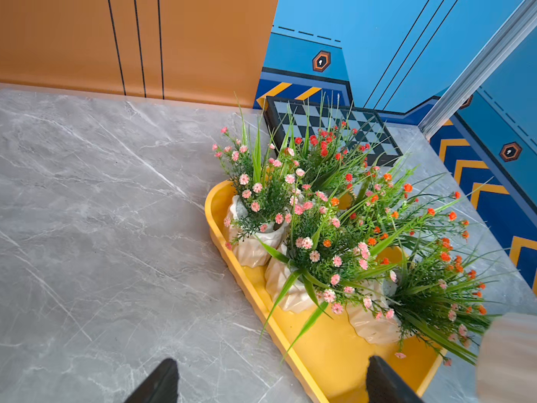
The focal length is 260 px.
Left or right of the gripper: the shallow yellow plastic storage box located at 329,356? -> right
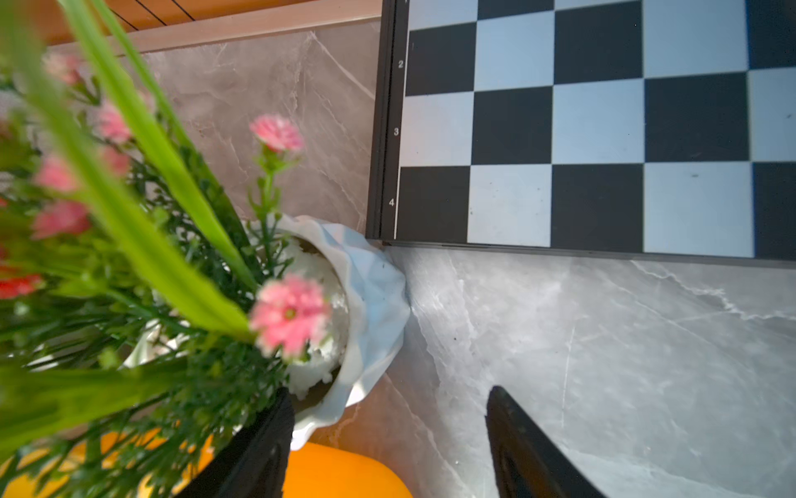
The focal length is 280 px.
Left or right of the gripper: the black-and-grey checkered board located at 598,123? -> right
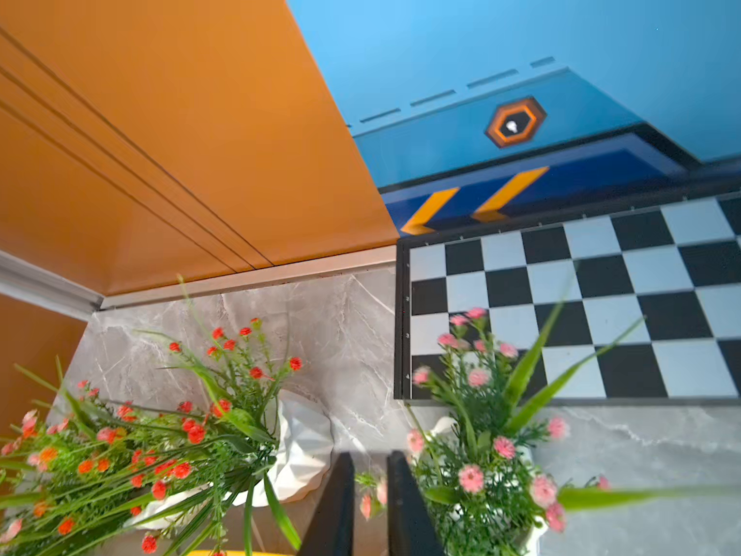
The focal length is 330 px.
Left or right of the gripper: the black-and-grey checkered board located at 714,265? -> right
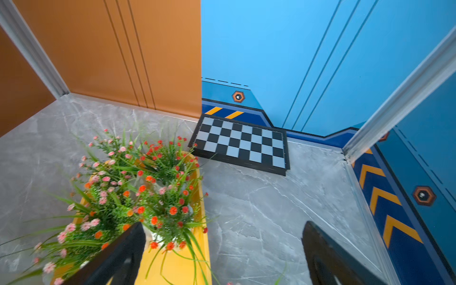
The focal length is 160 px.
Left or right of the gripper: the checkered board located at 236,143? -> right
